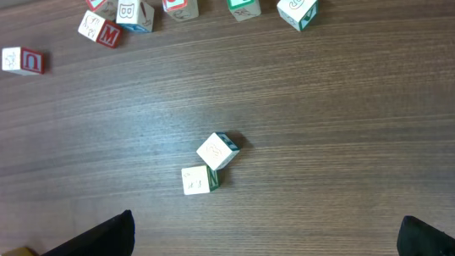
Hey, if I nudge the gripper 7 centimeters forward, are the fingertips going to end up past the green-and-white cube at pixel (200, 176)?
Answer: Nope
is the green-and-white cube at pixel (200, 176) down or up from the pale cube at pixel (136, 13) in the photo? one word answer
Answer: Down
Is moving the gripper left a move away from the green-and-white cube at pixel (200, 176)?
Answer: Nope
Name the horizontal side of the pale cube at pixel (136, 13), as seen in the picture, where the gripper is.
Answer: Right
